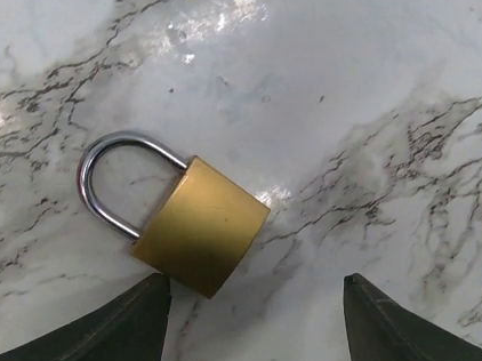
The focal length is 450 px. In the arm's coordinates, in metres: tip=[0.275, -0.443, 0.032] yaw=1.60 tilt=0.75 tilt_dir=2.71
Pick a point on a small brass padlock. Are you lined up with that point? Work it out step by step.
Small brass padlock: at (198, 238)
Spot straight below the gripper: (240, 270)
Error right in the image ≈ -0.017 m
Error up in the image ≈ 0.015 m
Image right, in the arm's axes = (cos(yaw), sin(yaw)) = (cos(1.60), sin(1.60)) = (-0.029, 1.000)
Image up, in the arm's axes = (-sin(yaw), cos(yaw)) = (-1.000, -0.029)
Move = error right × image right + error up × image up = -0.017 × (-0.029, 1.000) + 0.015 × (-1.000, -0.029) = (-0.015, -0.017) m
Target = tip + move = (0.275, -0.443) + (-0.015, -0.017) = (0.260, -0.460) m
Distance to move = √((-0.015)² + (-0.017)²) = 0.023 m
Lined up (within 0.02 m)? 0.023 ≥ 0.02, so no
